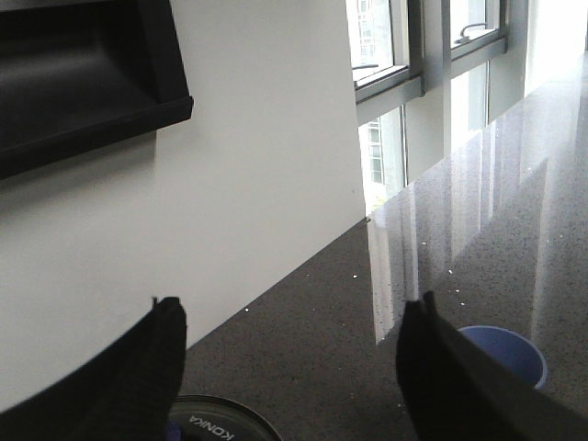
Lateral offset direction of the dark range hood relative to the TCP: left or right? Answer in a sentence.
In this image, the dark range hood sits on the gripper's left.

